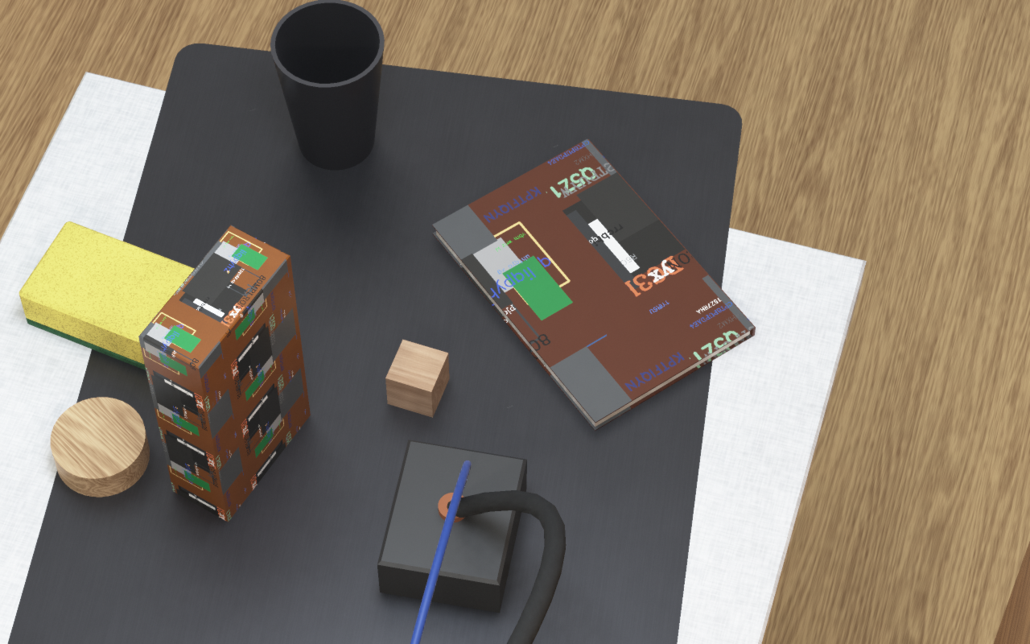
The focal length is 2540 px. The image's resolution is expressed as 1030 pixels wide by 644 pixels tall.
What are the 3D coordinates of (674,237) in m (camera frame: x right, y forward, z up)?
(0.104, 1.656, 0.055)

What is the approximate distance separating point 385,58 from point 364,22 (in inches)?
44.08

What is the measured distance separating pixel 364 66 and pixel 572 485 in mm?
321

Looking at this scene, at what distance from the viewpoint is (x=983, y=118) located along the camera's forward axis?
271.5 centimetres

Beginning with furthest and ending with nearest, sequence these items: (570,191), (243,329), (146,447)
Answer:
(570,191) > (146,447) > (243,329)

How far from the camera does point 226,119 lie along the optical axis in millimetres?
1721

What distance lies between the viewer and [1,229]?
2.634 m

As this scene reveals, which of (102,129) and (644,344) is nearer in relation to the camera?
(644,344)

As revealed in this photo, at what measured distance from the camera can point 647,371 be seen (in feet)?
5.240

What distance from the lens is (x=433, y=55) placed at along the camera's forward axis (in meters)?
2.762

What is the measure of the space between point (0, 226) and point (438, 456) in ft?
4.010

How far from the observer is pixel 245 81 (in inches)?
68.46

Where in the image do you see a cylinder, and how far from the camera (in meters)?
(100,447), 1.552 meters

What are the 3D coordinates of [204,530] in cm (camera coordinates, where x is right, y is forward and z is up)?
(-18.9, 154.6, -12.7)

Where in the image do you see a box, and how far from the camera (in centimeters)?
(228,372), 144.2 centimeters

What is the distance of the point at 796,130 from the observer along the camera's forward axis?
2.707 m

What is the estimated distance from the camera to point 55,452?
155.0 centimetres

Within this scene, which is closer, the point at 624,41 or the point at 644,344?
the point at 644,344

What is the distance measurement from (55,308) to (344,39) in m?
0.260
